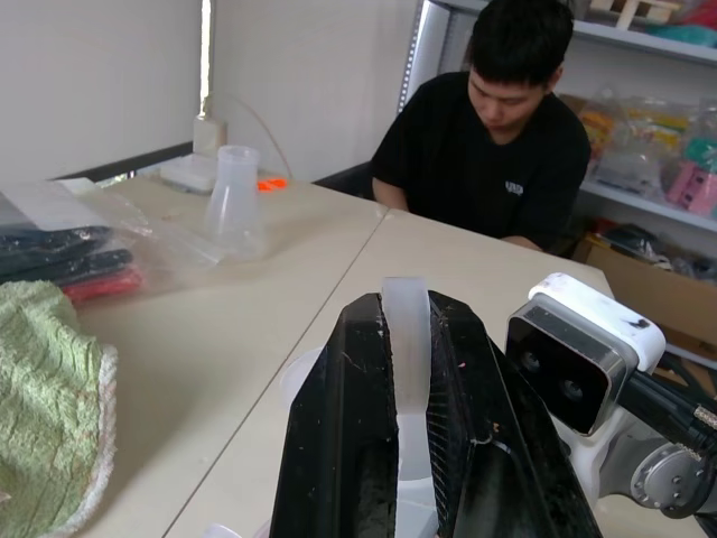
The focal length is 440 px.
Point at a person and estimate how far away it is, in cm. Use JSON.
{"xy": [503, 146], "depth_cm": 97.0}
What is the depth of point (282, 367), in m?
0.408
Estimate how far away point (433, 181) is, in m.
1.059
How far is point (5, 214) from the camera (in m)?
0.390
